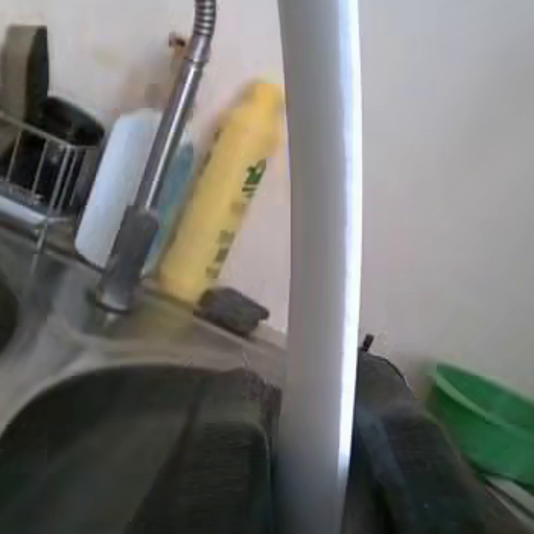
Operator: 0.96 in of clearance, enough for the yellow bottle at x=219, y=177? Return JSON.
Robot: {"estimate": false}
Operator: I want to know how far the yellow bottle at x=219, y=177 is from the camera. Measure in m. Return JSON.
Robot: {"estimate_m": 0.494}
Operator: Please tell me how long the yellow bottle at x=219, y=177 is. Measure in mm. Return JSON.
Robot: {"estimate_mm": 189}
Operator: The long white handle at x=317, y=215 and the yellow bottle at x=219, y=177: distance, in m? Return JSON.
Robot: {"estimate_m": 0.439}
